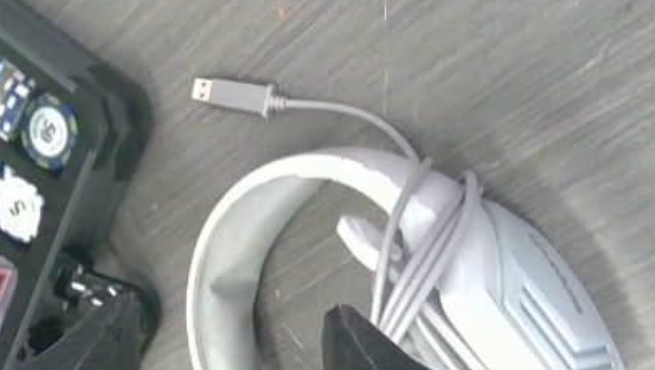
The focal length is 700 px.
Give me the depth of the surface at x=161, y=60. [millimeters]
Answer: It's 390 millimetres away.
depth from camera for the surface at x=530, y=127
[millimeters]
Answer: Estimated at 322 millimetres.
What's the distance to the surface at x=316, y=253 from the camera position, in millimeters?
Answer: 370 millimetres, roughly.
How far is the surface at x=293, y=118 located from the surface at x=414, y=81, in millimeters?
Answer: My estimate is 65 millimetres.
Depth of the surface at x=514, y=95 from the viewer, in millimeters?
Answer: Close to 323 millimetres.
